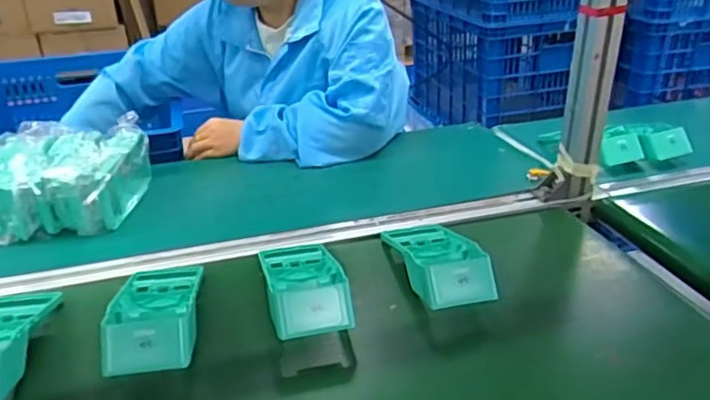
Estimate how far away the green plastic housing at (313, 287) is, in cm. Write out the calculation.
Endpoints: (299, 245), (315, 335)
Real size: about 10.1 cm
Size in pixels = sqrt((315 - 299)^2 + (335 - 245)^2) = 91 px
Focal length: about 610 px
Distance = focal length * real size / size in pixels = 610 * 10.1 / 91 = 67.7 cm
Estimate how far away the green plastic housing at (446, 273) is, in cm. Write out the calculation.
Endpoints: (380, 234), (497, 298)
Real size: about 15.8 cm
Size in pixels = sqrt((497 - 380)^2 + (298 - 234)^2) = 133 px
Distance = focal length * real size / size in pixels = 610 * 15.8 / 133 = 72.5 cm
